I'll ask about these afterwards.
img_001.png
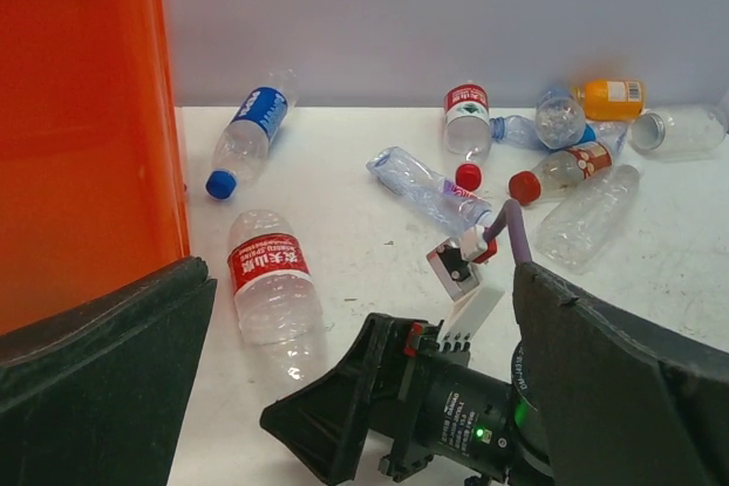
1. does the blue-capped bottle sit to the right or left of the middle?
left
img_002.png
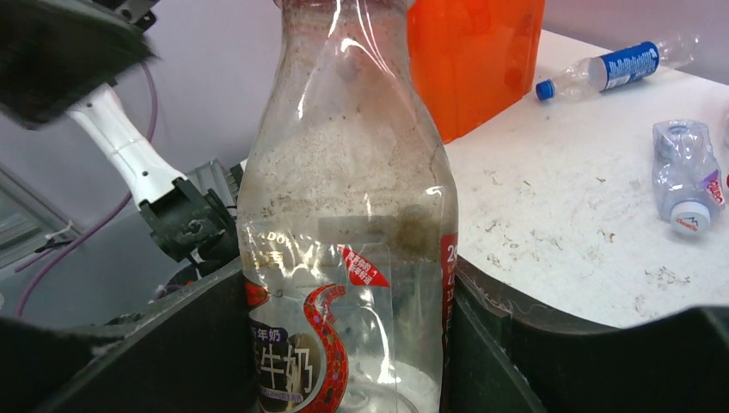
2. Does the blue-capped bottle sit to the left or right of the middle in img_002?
right
